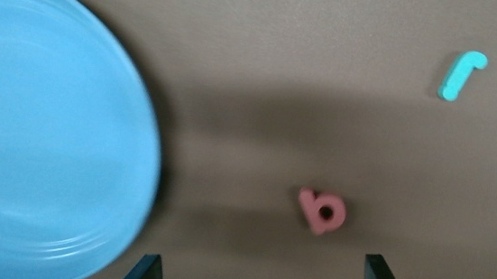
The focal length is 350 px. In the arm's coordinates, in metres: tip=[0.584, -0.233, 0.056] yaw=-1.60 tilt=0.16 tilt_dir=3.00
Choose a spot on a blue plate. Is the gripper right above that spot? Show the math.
Blue plate: at (78, 155)
Spot straight below the gripper: (272, 196)
Gap right in the picture ≈ -0.124 m
Gap up in the picture ≈ 0.032 m
Picture right, in the arm's axes = (cos(yaw), sin(yaw)) = (cos(-1.60), sin(-1.60)) = (-0.029, -1.000)
Picture up, in the arm's axes = (-sin(yaw), cos(yaw)) = (1.000, -0.029)
Move = gap right · picture right + gap up · picture up = -0.124 · (-0.029, -1.000) + 0.032 · (1.000, -0.029) = (0.036, 0.123) m
Target = tip + move = (0.584, -0.233) + (0.036, 0.123) = (0.620, -0.110) m
Length of the move = √(0.036² + 0.123²) = 0.128 m
Lined up (within 0.02 m)? 0.128 ≥ 0.02, so no
